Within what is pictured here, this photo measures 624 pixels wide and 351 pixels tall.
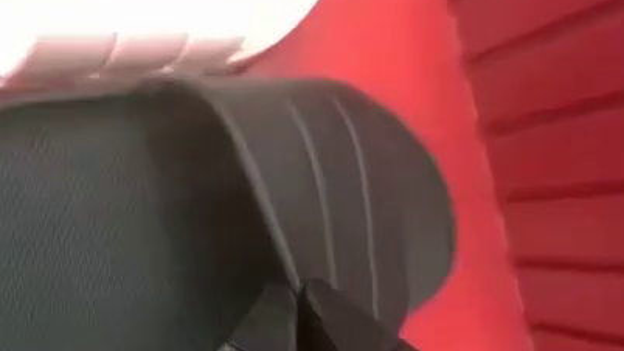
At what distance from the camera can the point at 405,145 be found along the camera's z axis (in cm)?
17.6

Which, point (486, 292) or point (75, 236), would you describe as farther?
point (486, 292)

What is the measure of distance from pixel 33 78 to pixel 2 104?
0.012m

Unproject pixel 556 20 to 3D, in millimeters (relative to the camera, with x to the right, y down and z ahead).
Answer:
(91, -58, 207)

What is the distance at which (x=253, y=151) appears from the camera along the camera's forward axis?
0.124 meters

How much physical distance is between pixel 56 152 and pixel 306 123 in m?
0.072

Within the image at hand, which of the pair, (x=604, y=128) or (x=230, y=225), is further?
(x=604, y=128)

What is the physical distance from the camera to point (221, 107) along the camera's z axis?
0.129 metres

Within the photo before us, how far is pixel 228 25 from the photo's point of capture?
0.166 metres

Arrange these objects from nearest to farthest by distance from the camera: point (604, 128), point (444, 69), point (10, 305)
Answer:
point (10, 305), point (604, 128), point (444, 69)

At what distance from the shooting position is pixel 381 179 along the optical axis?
160 mm

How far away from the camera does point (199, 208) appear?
5.83 inches

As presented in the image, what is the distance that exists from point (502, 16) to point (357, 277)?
5.51 inches

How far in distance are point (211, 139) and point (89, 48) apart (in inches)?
1.81

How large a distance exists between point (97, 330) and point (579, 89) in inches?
7.60

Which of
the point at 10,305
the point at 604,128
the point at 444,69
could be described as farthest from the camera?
the point at 444,69

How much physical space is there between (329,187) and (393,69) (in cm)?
10.7

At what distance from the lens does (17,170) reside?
134 mm

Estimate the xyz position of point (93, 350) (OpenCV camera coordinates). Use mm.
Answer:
(-66, 53, 143)

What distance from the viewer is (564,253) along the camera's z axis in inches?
8.91

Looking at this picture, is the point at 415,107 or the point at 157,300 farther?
the point at 415,107

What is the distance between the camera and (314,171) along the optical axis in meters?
0.137

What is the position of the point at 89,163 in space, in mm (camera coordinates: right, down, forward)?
(-65, -4, 142)
